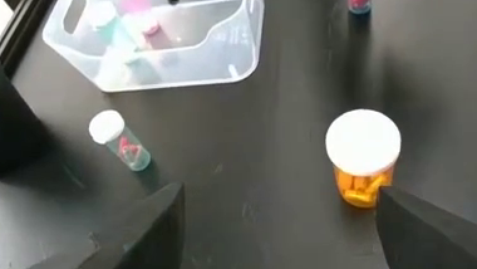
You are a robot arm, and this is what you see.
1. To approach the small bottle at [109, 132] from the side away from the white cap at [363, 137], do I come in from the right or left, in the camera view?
left
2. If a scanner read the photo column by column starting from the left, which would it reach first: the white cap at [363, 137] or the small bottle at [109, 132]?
the small bottle
